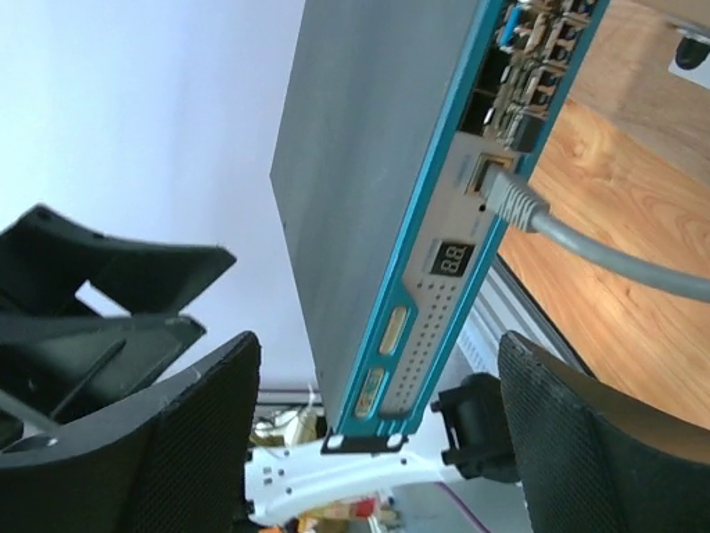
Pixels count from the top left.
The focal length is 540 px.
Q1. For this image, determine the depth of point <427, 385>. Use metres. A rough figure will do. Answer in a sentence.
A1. I'd estimate 0.25 meters.

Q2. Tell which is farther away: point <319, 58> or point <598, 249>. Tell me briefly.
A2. Farther: point <319, 58>

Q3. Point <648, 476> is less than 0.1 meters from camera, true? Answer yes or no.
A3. Yes.

